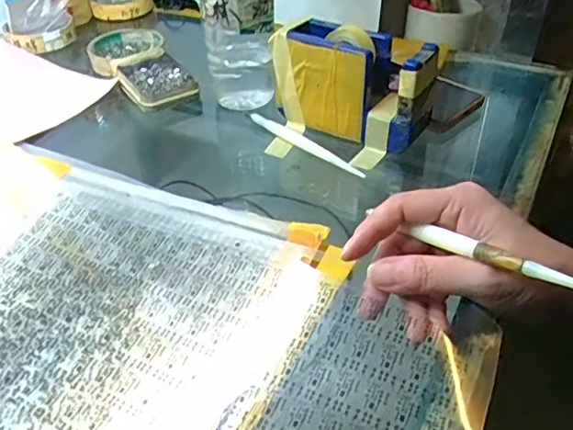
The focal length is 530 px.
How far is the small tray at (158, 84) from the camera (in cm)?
54.6
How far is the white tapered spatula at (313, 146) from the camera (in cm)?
45.1
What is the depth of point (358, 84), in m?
0.423
